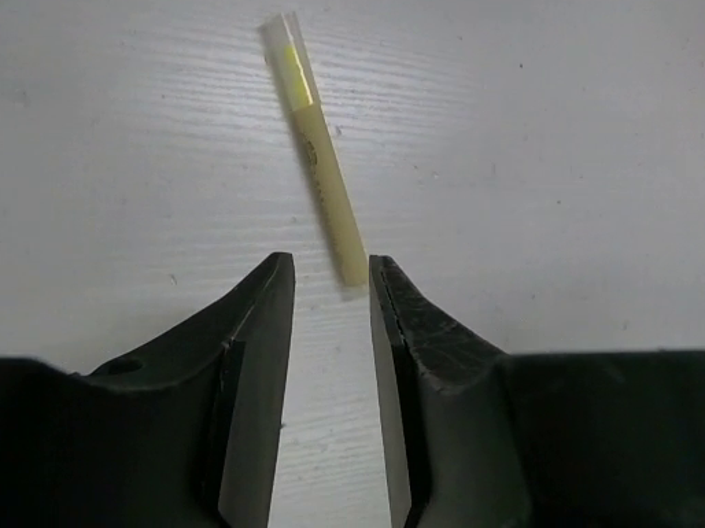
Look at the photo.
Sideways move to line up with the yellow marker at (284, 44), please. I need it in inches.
0.8 inches to the left
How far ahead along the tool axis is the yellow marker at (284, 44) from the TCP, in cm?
10.9 centimetres
